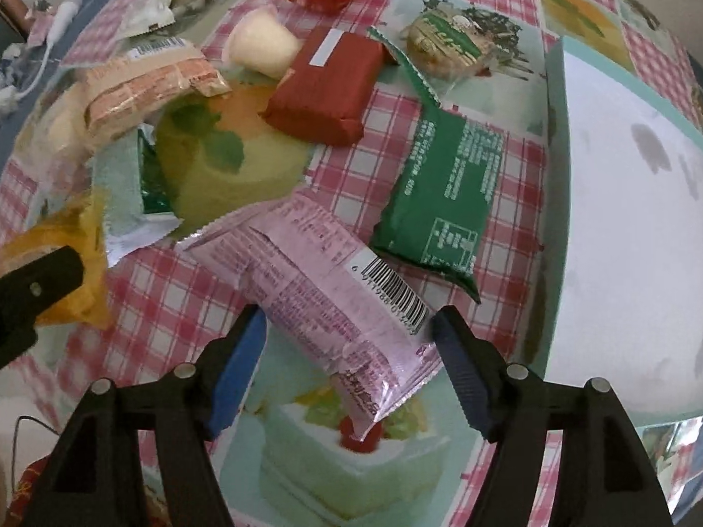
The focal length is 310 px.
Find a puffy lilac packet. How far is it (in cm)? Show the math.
Location: (286, 253)
Edges: (283, 331), (370, 249)
Size in pixels = √((370 − 283)² + (331 − 249)²) = 120 px
True size ≈ 4.2 cm
Distance from the camera = focal length × true size / size in pixels = 310 × 4.2 / 120 = 10.8 cm
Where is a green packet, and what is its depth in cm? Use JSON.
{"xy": [431, 225], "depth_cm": 12.1}
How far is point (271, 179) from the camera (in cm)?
15.6
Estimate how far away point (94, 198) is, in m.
0.12
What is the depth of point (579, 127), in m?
0.15
